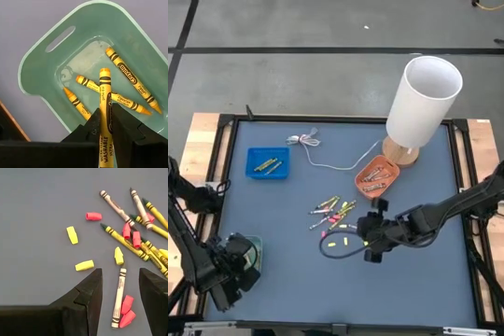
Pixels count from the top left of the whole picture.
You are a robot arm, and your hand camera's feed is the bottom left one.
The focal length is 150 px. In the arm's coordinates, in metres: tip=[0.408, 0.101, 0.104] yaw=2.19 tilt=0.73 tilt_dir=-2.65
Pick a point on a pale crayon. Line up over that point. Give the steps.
Pale crayon: at (119, 296)
Where the gripper would land: (106, 292)
Error right in the picture ≈ 0.017 m
Error up in the picture ≈ -0.005 m
Picture right, in the arm's axes = (cos(yaw), sin(yaw)) = (cos(2.19), sin(2.19)) = (-0.580, 0.814)
Picture up, in the arm's axes = (-sin(yaw), cos(yaw)) = (-0.814, -0.580)
Move = error right × picture right + error up × picture up = 0.017 × (-0.580, 0.814) + (-0.005) × (-0.814, -0.580) = (-0.006, 0.017) m
New position = tip + move = (0.408, 0.101) + (-0.006, 0.017) = (0.402, 0.118) m
Distance to move = √((-0.006)² + 0.017²) = 0.018 m
Lined up before the move (within 0.02 m)? 0.018 < 0.02, so yes
